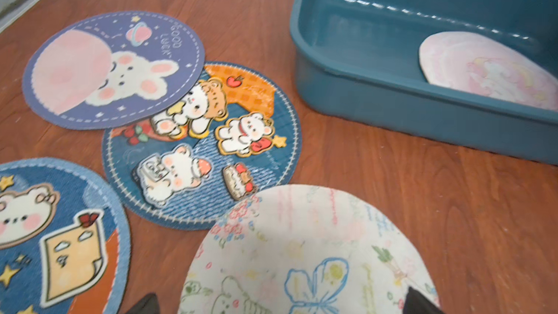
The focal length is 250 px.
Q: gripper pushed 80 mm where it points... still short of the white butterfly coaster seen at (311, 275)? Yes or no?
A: no
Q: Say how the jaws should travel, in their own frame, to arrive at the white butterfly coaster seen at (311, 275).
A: right by 0.8 in, down by 2.6 in, forward by 2.5 in
